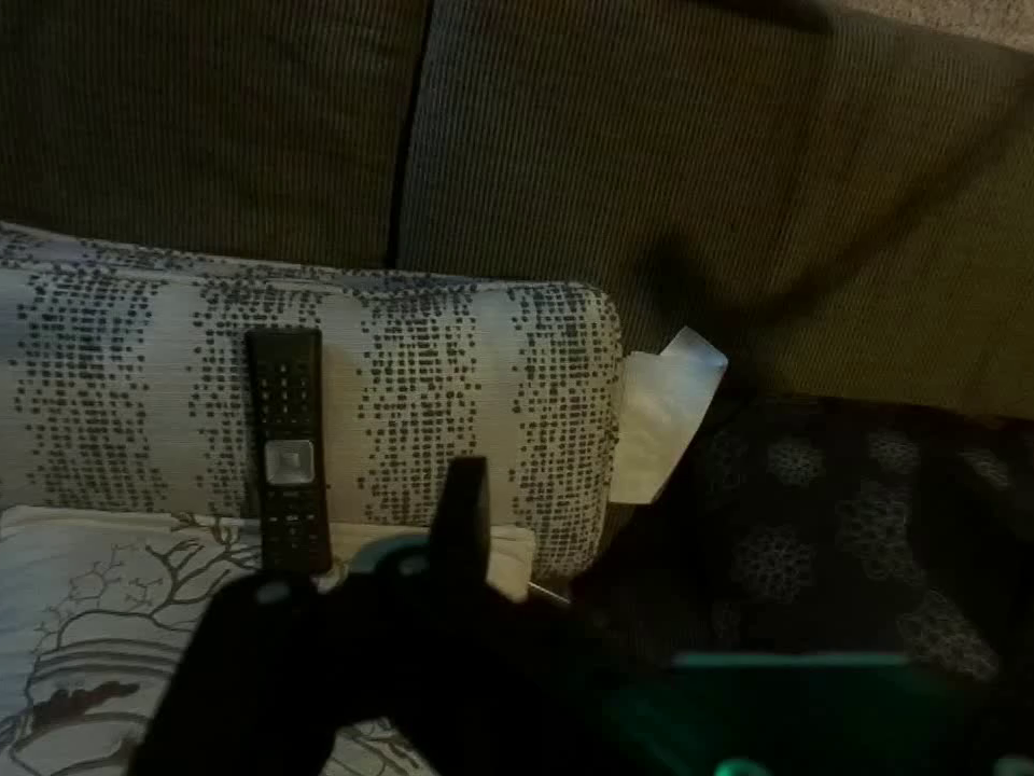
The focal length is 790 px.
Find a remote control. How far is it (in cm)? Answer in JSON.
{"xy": [292, 389], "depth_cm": 55.6}
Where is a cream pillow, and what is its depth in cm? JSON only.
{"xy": [110, 550], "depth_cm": 58.9}
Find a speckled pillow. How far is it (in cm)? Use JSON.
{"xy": [443, 368], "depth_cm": 60.1}
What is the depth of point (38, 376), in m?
0.571
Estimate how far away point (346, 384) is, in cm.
58.5
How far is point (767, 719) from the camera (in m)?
0.087
